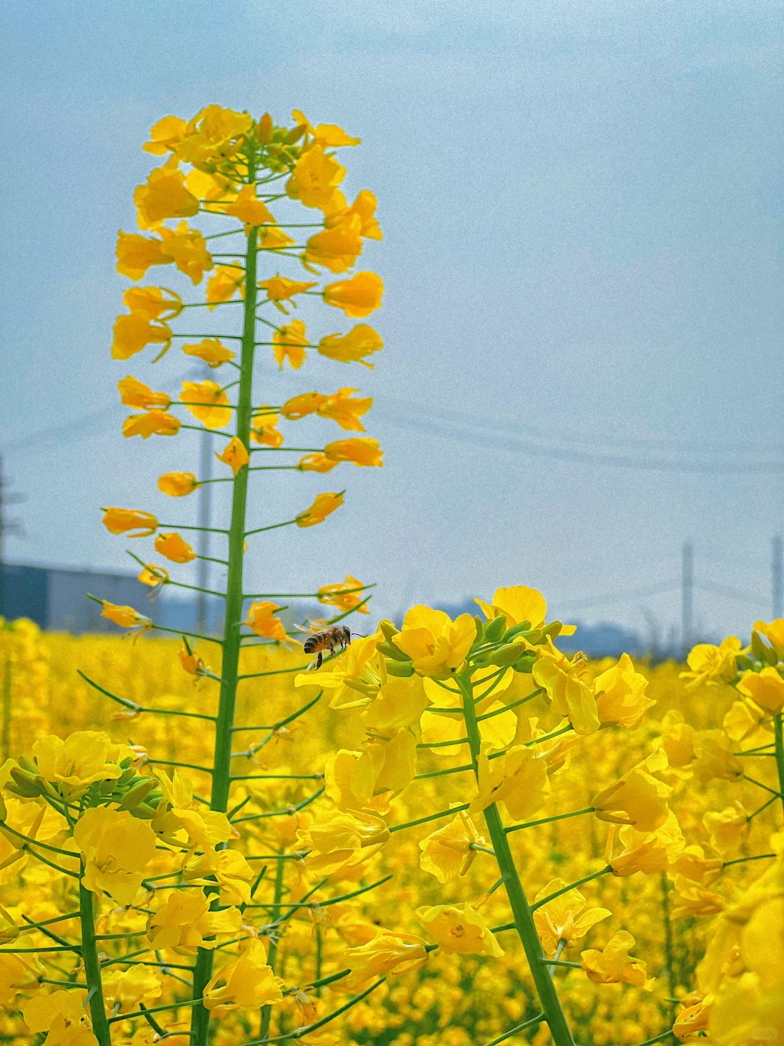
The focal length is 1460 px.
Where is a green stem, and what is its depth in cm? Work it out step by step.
Location: (668, 938)
Opposite edges: (664, 872), (674, 1021)
Apparent size = sqrt((674 - 664)^2 + (1021 - 872)^2) = 149 px
Real size: about 4.8 cm
Distance = focal length * real size / apparent size = 1460 * 4.8 / 149 = 47.0 cm
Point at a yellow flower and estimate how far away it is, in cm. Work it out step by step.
Location: (114, 851)
Opposite edges: (104, 806), (125, 903)
Apparent size = sqrt((125 - 104)^2 + (903 - 806)^2) = 99 px
Real size: about 2.0 cm
Distance = focal length * real size / apparent size = 1460 * 2.0 / 99 = 29.5 cm
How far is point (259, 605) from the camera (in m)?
0.392
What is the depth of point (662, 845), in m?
0.299
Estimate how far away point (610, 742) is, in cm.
63.0
